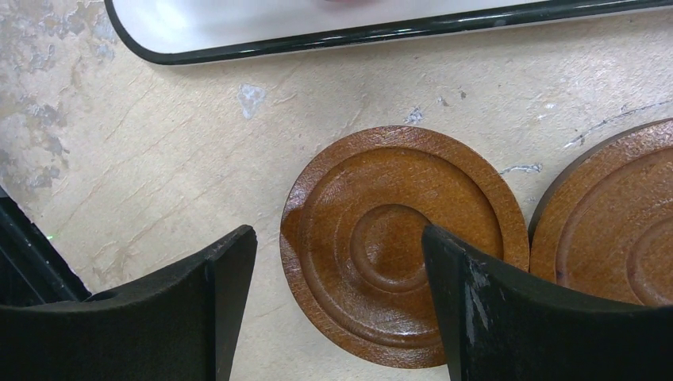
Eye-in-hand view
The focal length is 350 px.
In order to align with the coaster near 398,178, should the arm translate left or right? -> Right
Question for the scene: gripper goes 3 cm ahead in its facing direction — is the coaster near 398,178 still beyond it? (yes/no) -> No
